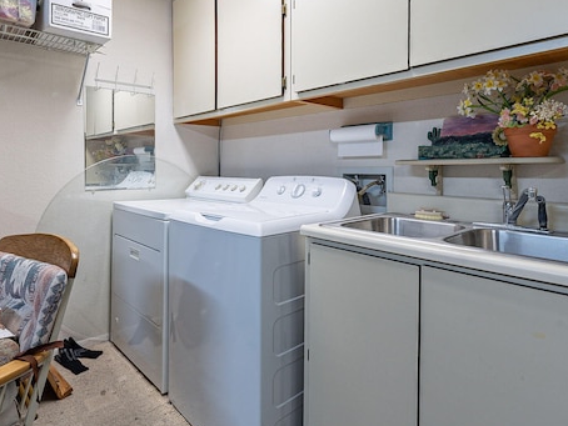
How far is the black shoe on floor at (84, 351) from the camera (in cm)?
231.4
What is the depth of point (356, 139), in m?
1.960
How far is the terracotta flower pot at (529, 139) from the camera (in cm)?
133.4
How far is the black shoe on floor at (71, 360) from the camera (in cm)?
219.9
